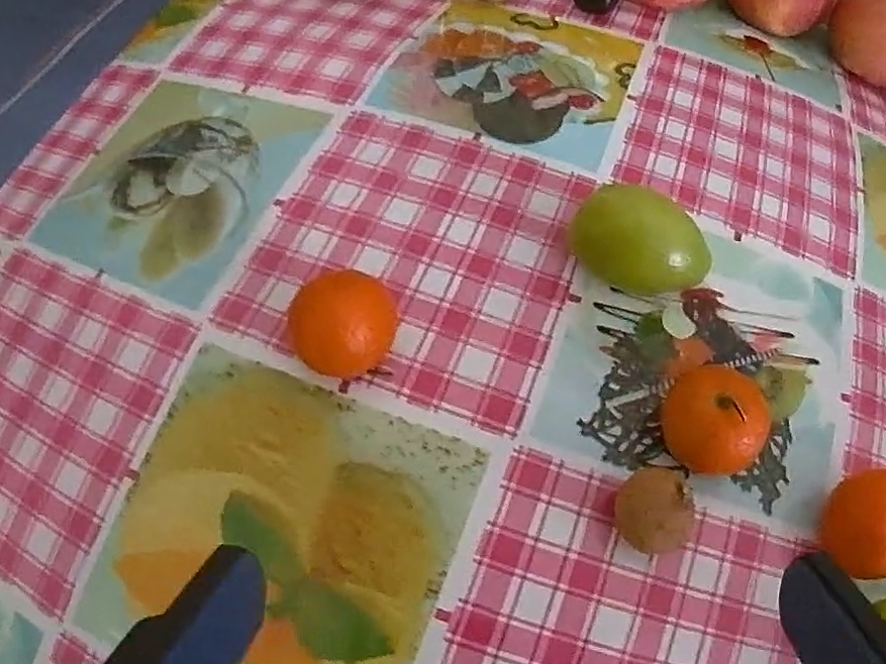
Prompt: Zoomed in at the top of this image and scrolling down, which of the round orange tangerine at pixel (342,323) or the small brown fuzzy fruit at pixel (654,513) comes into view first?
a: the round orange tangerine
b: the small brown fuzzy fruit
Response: a

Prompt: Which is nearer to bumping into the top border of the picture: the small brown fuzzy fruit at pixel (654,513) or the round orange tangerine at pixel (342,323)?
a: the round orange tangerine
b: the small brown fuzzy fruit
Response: a

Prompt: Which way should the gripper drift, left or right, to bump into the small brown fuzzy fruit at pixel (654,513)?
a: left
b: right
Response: b

